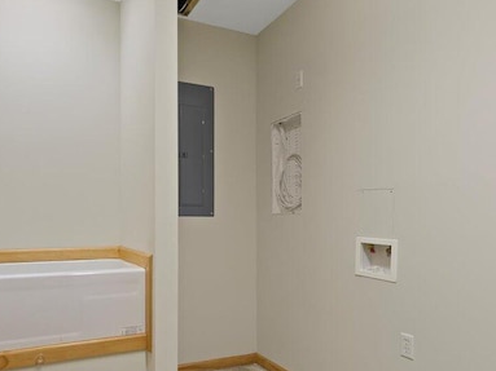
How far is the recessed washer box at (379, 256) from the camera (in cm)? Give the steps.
Opposite edges: (376, 237), (376, 279)
Physical size ≈ 21.7 cm
Size in the image = 279 - 237 = 42 px
Focal length ≈ 360 px
Distance from the camera = focal length · physical size / size in the image = 360 · 21.7 / 42 = 186.0 cm
